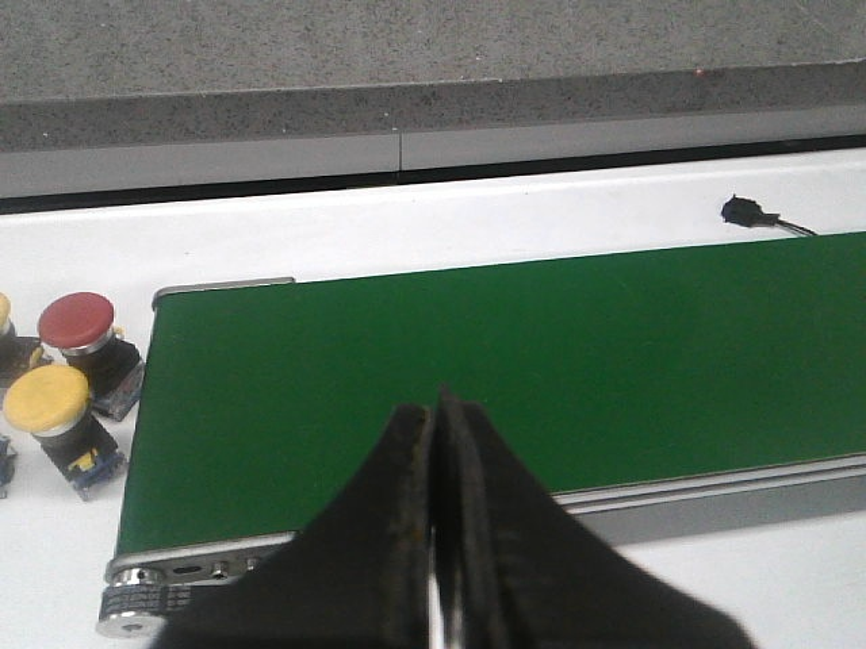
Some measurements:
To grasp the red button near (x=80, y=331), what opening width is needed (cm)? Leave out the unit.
3.7
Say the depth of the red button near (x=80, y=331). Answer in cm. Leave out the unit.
35.3
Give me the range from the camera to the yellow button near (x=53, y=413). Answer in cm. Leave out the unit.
31.9
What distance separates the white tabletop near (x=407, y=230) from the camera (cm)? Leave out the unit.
52.4
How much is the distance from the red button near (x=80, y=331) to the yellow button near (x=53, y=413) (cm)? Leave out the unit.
5.0
